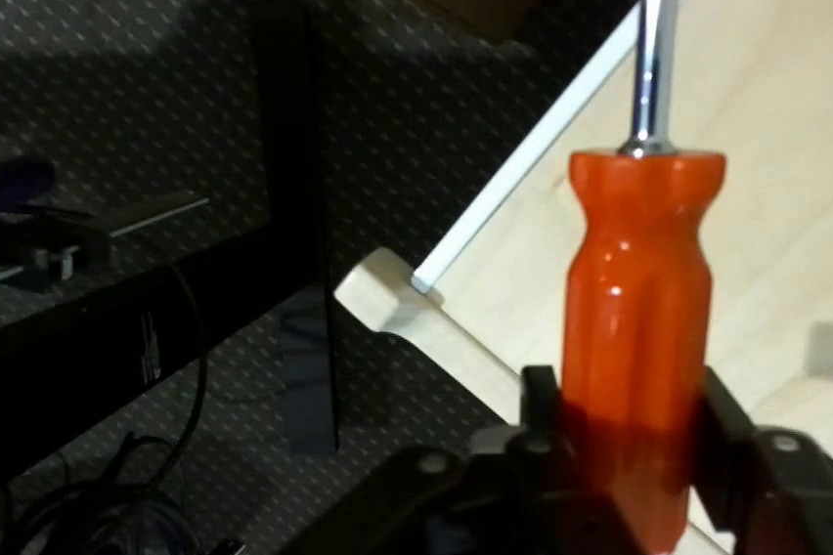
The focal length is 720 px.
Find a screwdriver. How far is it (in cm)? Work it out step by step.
Location: (646, 184)
Endpoints: (574, 258), (709, 271)
Size in the image = √((709 - 574)² + (271 - 258)²) = 136 px
Physical size ≈ 2.7 cm
Distance from the camera = focal length × physical size / size in the image = 720 × 2.7 / 136 = 14.3 cm
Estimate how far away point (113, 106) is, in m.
1.020
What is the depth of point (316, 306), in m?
1.014
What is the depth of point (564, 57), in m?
0.928
